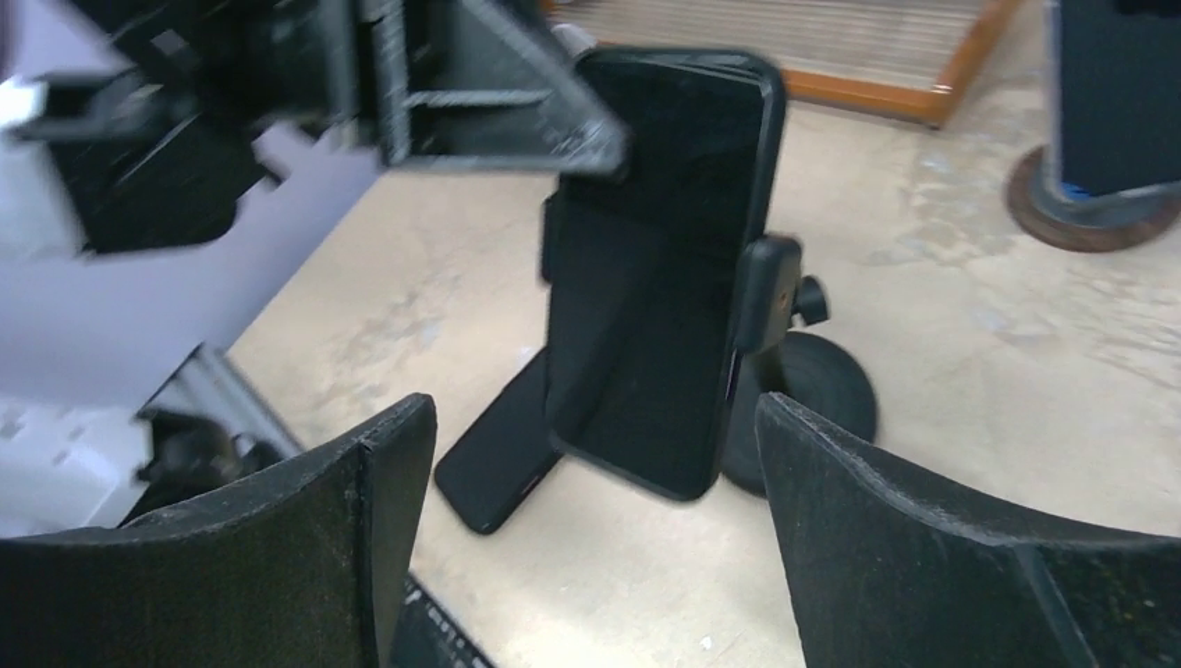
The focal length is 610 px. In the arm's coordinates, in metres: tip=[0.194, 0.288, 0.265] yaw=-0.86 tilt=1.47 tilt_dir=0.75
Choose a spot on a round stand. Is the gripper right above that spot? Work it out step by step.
Round stand: pixel (1080, 228)
Spot straight below the gripper: (677, 491)
Gap right in the picture ≈ 0.221 m
Gap up in the picture ≈ 0.190 m
Picture right, in the arm's axes = (cos(yaw), sin(yaw)) = (cos(-0.86), sin(-0.86)) = (0.652, -0.758)
Picture up, in the arm's axes = (-sin(yaw), cos(yaw)) = (0.758, 0.652)
Move = gap right * picture right + gap up * picture up = 0.221 * (0.652, -0.758) + 0.190 * (0.758, 0.652) = (0.288, -0.044) m
New position = tip + move = (0.194, 0.288) + (0.288, -0.044) = (0.482, 0.244) m
Distance to move = sqrt(0.288^2 + (-0.044)^2) = 0.291 m
Lined up (within 0.02 m)? 0.291 >= 0.02, so no
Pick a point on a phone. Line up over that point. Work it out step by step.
Phone: pixel (662, 223)
Spot straight below the gripper: (677, 491)
Gap right in the picture ≈ 0.016 m (measured parallel to the ground, though from here the point appears left of the landing spot)
Gap up in the picture ≈ 0.068 m
Picture right, in the arm's axes = (cos(yaw), sin(yaw)) = (cos(-0.86), sin(-0.86)) = (0.652, -0.758)
Picture up, in the arm's axes = (-sin(yaw), cos(yaw)) = (0.758, 0.652)
Move = gap right * picture right + gap up * picture up = 0.016 * (0.652, -0.758) + 0.068 * (0.758, 0.652) = (0.062, 0.032) m
New position = tip + move = (0.194, 0.288) + (0.062, 0.032) = (0.256, 0.320) m
Distance to move = sqrt(0.062^2 + 0.032^2) = 0.070 m
Lined up before the move (within 0.02 m)? 0.070 >= 0.02, so no
